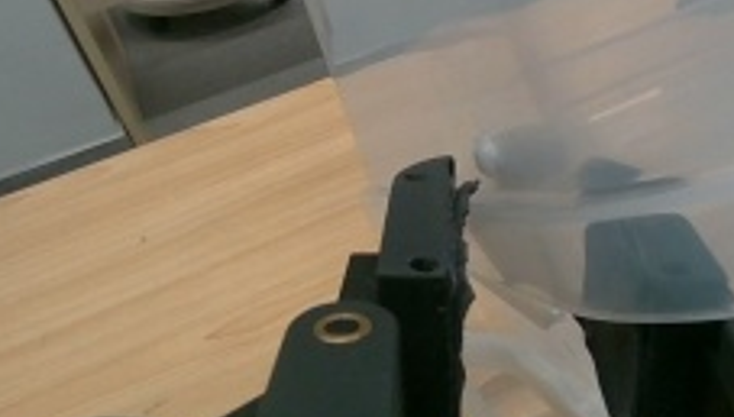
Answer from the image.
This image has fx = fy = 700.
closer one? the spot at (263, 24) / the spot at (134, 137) the spot at (134, 137)
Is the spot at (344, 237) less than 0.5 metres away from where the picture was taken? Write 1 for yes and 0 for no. 1
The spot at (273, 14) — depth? about 1.91 metres
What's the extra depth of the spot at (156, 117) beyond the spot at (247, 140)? about 1.18 metres
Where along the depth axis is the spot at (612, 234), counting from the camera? about 0.08 metres
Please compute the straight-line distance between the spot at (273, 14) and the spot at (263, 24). about 0.05 metres
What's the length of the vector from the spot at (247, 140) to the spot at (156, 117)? about 1.26 metres
